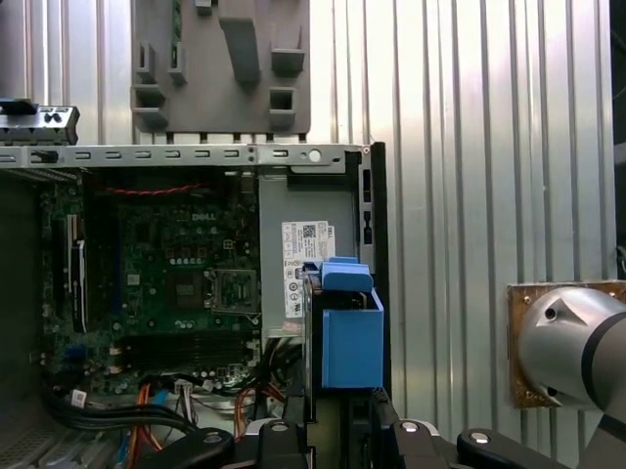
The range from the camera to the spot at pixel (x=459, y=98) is 19.3 inches.
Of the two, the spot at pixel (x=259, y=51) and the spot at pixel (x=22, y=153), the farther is the spot at pixel (x=259, y=51).
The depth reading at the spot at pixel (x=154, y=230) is 17.3 inches.
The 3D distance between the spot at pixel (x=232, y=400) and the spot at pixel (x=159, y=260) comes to 7.1 inches.
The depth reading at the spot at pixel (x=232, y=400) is 17.4 inches.
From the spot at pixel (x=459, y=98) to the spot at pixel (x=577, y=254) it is 10.1 inches.
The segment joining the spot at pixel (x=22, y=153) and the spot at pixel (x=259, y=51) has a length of 11.3 inches.
